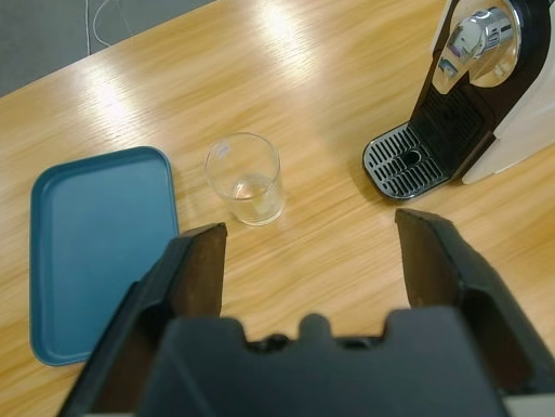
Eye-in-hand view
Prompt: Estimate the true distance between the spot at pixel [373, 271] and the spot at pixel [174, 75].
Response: 0.375 m.

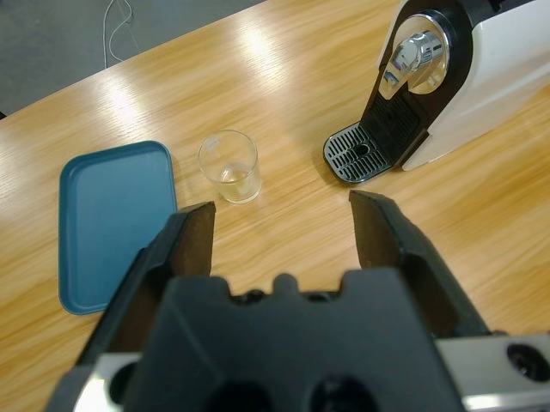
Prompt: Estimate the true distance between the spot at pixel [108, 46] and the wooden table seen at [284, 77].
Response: 1.660 m.

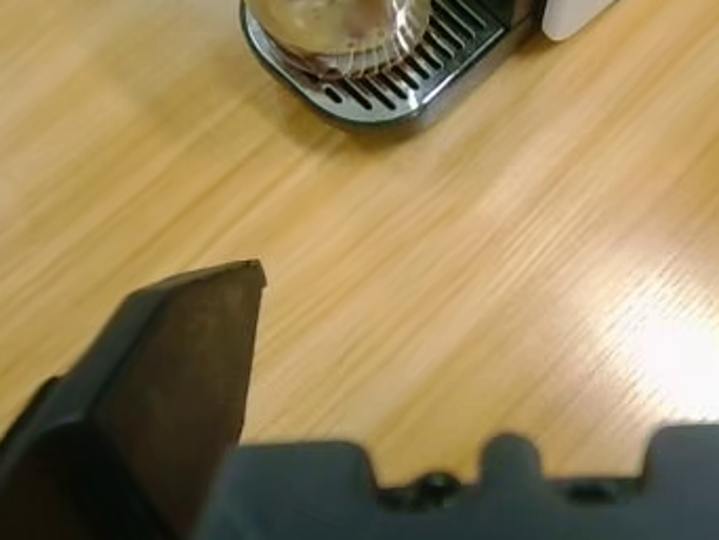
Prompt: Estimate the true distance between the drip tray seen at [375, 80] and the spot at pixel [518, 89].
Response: 0.063 m.

